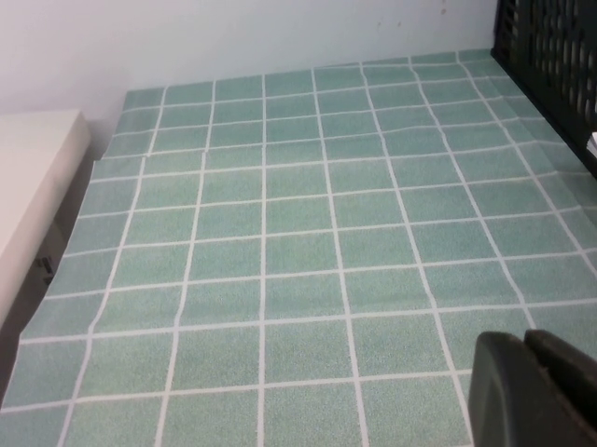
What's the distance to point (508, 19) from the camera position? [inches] ~20.7 inches
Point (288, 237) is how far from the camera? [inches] ~14.8 inches
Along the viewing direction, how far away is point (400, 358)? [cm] ~29.8 centimeters
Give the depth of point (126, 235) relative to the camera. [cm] ~38.8 centimeters
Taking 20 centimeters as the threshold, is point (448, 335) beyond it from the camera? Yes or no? yes
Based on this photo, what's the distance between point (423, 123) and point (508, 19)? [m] ~0.146 meters
